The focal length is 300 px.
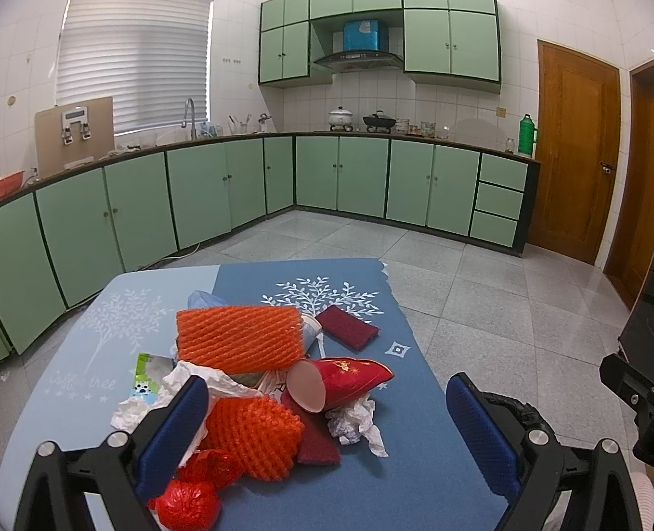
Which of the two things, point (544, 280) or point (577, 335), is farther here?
point (544, 280)

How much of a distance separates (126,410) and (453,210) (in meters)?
2.329

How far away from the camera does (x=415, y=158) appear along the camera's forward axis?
2137mm

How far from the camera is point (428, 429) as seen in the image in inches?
9.91

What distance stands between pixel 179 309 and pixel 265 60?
306.3cm

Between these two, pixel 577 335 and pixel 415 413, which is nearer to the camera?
pixel 415 413

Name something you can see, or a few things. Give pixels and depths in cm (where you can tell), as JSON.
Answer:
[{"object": "blue tablecloth", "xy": [366, 508], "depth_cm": 17.9}, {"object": "red plastic ball", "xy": [190, 512], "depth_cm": 14.1}, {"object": "dark red pouch", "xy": [346, 327], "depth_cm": 39.4}, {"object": "orange foam net", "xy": [238, 337]}, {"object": "red paper cup", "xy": [342, 383], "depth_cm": 23.9}]

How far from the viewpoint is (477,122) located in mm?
2182

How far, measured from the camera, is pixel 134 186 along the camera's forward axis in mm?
1429

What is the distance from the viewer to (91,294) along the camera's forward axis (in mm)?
1309

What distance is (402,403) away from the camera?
0.285 meters

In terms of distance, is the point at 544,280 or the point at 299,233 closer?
the point at 544,280

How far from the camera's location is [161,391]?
0.196 metres

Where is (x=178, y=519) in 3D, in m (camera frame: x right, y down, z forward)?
(-0.111, 0.183, 0.134)

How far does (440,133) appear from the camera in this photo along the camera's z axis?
7.865 feet

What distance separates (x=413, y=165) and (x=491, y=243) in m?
0.868

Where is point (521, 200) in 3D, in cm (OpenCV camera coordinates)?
(143.5, -51.6, 181.1)

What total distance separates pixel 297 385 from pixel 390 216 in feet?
7.607
